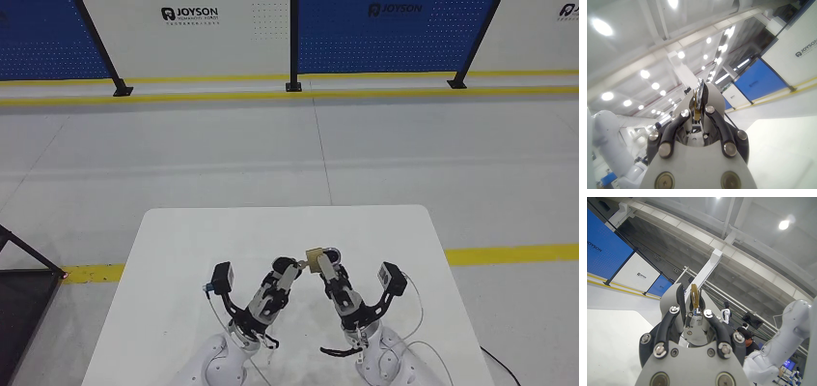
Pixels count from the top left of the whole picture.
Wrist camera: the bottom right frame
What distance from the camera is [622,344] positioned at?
12.79 inches

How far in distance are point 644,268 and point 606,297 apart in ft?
4.70

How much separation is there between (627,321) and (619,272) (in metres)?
2.30

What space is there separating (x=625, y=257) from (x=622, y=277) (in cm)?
57.5

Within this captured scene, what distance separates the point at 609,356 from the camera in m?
0.25

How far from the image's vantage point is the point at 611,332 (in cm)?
33.1

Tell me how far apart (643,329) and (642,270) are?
268.2cm

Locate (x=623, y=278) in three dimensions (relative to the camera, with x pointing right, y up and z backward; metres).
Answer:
(-1.964, 0.374, -2.248)

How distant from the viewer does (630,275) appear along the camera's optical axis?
2.38 meters

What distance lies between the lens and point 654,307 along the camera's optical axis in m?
2.91

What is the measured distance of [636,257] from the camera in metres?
2.21

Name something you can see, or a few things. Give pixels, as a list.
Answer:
- brass key (694, 297)

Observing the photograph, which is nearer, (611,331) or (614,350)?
(614,350)

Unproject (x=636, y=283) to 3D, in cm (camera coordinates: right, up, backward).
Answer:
(-195.8, 28.1, -275.8)

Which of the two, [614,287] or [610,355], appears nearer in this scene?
[610,355]

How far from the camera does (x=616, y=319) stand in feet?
1.36

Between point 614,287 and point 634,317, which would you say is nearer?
point 634,317

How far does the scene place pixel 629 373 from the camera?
250 millimetres
